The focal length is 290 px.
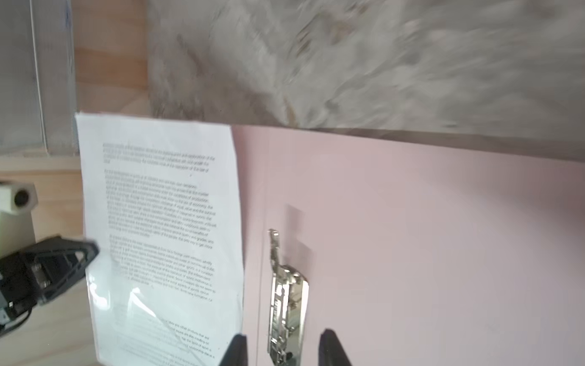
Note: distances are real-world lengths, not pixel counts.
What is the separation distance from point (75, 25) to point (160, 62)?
232mm

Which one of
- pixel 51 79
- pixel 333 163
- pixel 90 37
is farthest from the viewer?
pixel 90 37

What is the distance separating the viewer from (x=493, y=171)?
0.122 metres

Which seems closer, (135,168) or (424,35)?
(424,35)

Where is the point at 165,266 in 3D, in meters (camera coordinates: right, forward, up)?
(-0.135, 0.292, -0.083)

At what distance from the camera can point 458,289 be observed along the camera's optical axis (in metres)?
0.133

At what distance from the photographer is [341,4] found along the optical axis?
181 millimetres

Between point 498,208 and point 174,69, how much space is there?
45.5cm

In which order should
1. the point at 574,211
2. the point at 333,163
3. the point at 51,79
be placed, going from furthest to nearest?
1. the point at 51,79
2. the point at 333,163
3. the point at 574,211

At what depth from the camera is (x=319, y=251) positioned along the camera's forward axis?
198mm

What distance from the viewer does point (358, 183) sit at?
172 millimetres

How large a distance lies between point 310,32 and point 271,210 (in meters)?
0.128

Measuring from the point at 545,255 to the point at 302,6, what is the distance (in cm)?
19.6

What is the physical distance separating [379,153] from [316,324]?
0.403 ft

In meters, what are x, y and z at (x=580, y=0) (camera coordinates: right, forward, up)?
(0.097, 0.103, 0.058)

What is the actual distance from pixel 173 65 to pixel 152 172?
244 millimetres

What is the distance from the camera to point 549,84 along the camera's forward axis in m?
0.109

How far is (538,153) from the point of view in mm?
112

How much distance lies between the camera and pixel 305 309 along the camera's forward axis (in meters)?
0.213

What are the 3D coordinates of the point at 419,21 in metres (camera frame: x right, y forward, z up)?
(0.062, 0.144, 0.074)

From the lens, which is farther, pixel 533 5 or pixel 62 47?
pixel 62 47

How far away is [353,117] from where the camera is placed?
17.7 cm

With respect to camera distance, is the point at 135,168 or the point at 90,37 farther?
the point at 90,37
